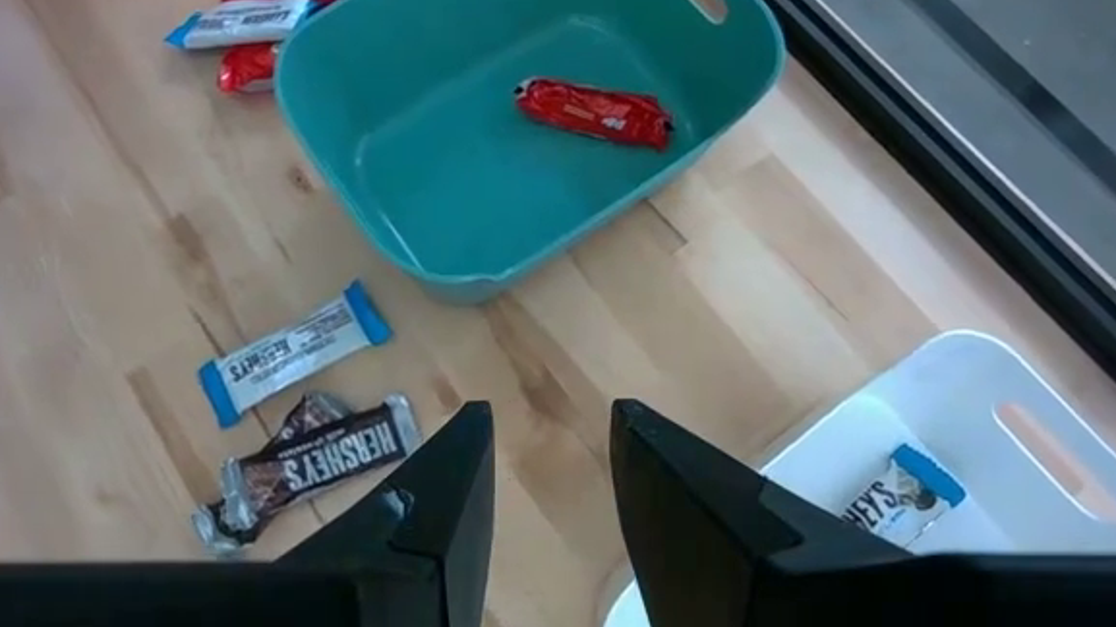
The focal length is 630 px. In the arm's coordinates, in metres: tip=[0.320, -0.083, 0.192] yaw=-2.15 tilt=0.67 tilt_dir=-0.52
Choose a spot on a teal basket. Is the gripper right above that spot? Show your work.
Teal basket: pixel (470, 254)
Going straight down, the gripper lands at: (552, 494)
Error right in the picture ≈ -0.039 m
Error up in the picture ≈ 0.119 m
Picture right, in the arm's axes = (cos(yaw), sin(yaw)) = (cos(-2.15), sin(-2.15)) = (-0.547, -0.837)
Picture up, in the arm's axes = (-sin(yaw), cos(yaw)) = (0.837, -0.547)
Move = error right × picture right + error up × picture up = -0.039 × (-0.547, -0.837) + 0.119 × (0.837, -0.547) = (0.121, -0.032) m
Target = tip + move = (0.320, -0.083) + (0.121, -0.032) = (0.441, -0.115) m
Distance to move = √(0.121² + (-0.032)²) = 0.125 m
Lined up (within 0.02 m)? 0.125 ≥ 0.02, so no
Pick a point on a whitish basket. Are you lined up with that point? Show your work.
Whitish basket: pixel (975, 401)
Going straight down, the gripper lands at: (552, 494)
Error right in the picture ≈ 0.171 m
Error up in the picture ≈ 0.032 m
Picture right, in the arm's axes = (cos(yaw), sin(yaw)) = (cos(-2.15), sin(-2.15)) = (-0.547, -0.837)
Picture up, in the arm's axes = (-sin(yaw), cos(yaw)) = (0.837, -0.547)
Move = error right × picture right + error up × picture up = 0.171 × (-0.547, -0.837) + 0.032 × (0.837, -0.547) = (-0.067, -0.161) m
Target = tip + move = (0.320, -0.083) + (-0.067, -0.161) = (0.253, -0.244) m
Distance to move = √((-0.067)² + (-0.161)²) = 0.174 m
Lined up (within 0.02 m)? 0.174 ≥ 0.02, so no
